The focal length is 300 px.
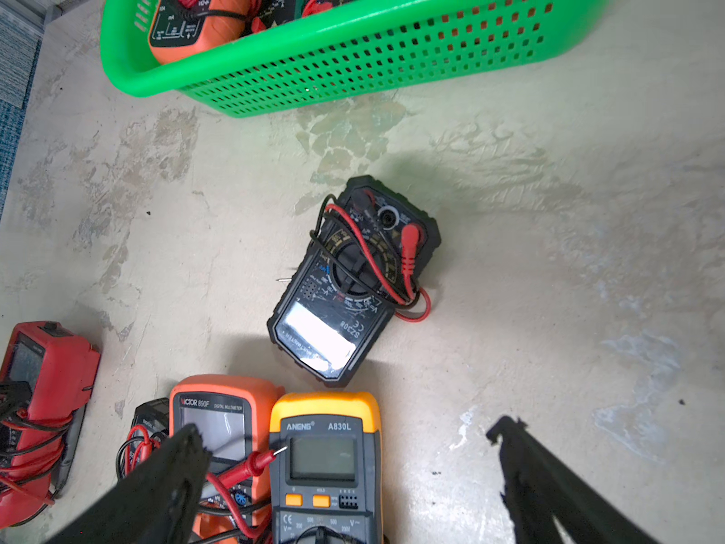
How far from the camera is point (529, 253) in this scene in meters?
0.194

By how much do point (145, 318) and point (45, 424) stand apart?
127 millimetres

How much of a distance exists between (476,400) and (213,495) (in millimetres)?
177

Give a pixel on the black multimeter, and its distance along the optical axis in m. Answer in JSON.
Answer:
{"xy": [353, 282], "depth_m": 0.189}

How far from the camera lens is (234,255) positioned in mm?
280

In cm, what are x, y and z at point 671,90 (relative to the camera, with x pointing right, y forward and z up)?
(17.5, 18.0, 9.6)

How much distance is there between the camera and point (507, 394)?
187 mm

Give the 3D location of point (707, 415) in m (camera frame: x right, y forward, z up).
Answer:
(0.168, 0.157, -0.065)

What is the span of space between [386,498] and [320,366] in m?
0.094

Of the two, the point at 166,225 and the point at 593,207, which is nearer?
the point at 593,207

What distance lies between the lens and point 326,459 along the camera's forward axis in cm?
18.6

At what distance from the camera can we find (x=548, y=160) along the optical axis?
19.8 cm

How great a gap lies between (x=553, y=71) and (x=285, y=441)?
0.923ft

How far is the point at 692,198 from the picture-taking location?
6.70 inches

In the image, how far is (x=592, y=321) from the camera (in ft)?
0.583

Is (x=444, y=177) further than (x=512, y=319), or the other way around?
(x=444, y=177)

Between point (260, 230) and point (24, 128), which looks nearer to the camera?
point (260, 230)

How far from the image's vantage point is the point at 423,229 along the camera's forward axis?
0.585ft
